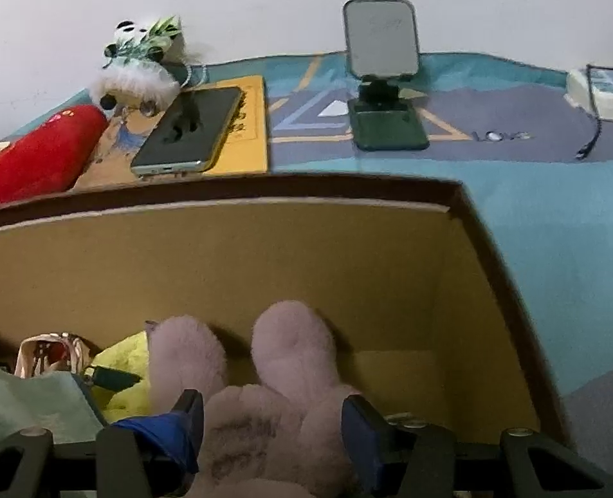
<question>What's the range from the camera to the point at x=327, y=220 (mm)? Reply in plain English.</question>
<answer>The point at x=327, y=220 sits about 213 mm away.</answer>
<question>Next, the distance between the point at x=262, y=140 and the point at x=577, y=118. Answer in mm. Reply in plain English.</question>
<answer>It comes to 354 mm.</answer>
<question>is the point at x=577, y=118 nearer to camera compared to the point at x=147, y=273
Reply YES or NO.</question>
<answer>NO</answer>
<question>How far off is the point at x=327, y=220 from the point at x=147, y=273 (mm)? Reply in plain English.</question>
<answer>Straight line: 93 mm.</answer>
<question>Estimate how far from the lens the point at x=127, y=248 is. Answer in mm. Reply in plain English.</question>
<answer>Depth: 222 mm.</answer>
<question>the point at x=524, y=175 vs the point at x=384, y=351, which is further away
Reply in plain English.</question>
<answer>The point at x=524, y=175 is the more distant one.</answer>
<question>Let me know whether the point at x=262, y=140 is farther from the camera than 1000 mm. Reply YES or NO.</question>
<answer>NO</answer>
